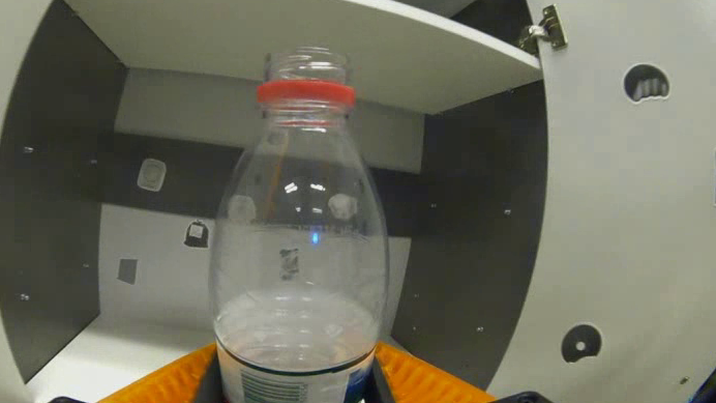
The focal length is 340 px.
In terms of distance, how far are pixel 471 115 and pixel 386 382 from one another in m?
0.425

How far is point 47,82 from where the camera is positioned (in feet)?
0.587

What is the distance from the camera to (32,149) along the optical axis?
0.598ft

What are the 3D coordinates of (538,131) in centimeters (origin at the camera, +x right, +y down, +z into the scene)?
(20.0, -8.1, 31.5)

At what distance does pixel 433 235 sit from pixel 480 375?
0.823 feet

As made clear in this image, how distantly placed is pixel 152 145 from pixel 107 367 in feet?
1.183

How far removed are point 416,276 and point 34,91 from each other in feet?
1.890

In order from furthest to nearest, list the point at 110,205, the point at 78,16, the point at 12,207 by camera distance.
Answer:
the point at 110,205 → the point at 78,16 → the point at 12,207

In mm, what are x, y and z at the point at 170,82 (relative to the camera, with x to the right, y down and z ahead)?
(-275, -203, 407)

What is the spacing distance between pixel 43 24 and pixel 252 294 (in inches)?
11.99

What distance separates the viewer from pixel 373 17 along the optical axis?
25.3 centimetres

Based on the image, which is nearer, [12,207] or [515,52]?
[12,207]

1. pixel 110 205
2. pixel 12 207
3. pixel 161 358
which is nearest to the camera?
pixel 12 207

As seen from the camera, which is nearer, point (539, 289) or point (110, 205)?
point (539, 289)

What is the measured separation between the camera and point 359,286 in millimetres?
96

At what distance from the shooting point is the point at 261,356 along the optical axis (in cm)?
8.7

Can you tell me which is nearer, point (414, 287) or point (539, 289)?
point (539, 289)

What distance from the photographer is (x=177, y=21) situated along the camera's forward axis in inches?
10.00

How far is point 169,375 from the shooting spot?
93mm

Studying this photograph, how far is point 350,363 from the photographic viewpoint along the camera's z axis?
94 mm

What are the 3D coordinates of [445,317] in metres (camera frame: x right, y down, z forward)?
(0.130, 0.185, 0.436)

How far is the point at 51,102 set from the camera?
196mm
